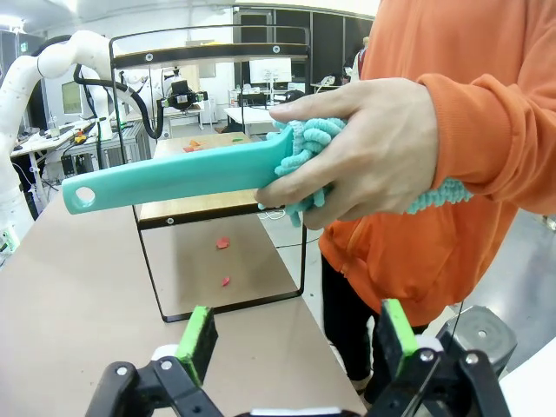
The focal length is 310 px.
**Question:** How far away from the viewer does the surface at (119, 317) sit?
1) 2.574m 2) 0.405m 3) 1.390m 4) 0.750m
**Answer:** 2) 0.405m

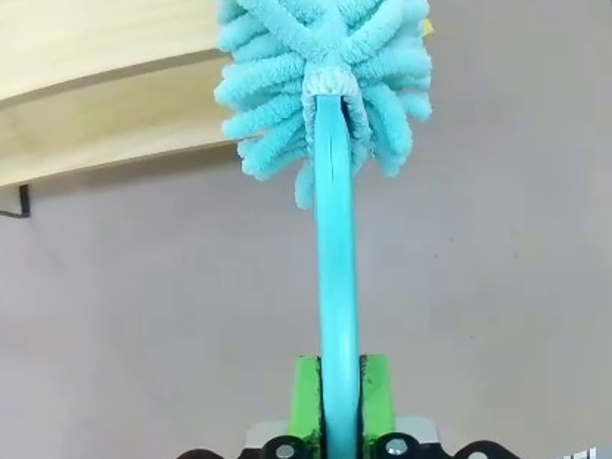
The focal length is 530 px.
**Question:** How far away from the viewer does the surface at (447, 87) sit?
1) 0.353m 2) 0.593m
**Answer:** 2) 0.593m

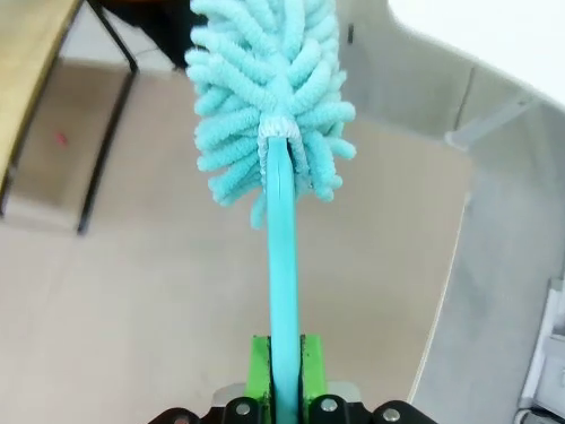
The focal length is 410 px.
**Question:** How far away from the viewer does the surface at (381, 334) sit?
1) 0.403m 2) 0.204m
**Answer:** 1) 0.403m

